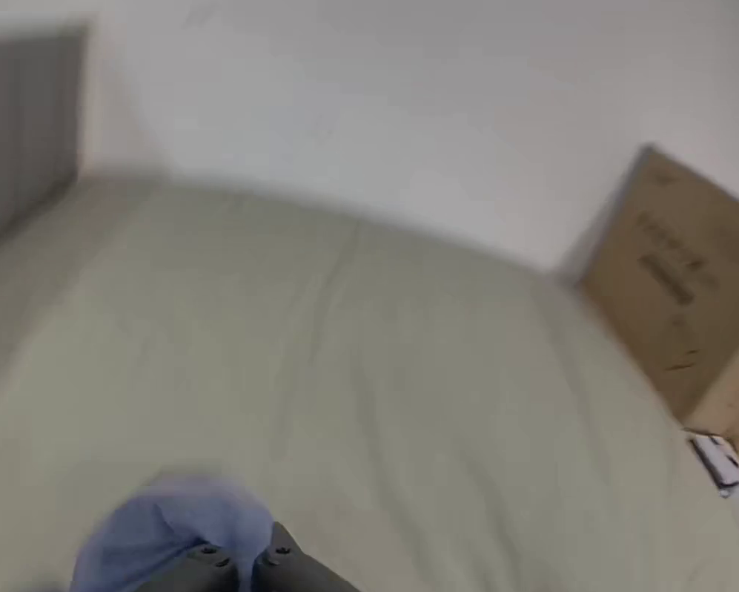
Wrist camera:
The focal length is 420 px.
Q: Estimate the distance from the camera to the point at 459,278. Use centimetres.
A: approx. 106.5cm
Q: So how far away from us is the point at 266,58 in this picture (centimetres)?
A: approx. 88.2cm
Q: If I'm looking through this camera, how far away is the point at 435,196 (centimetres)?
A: approx. 112.7cm
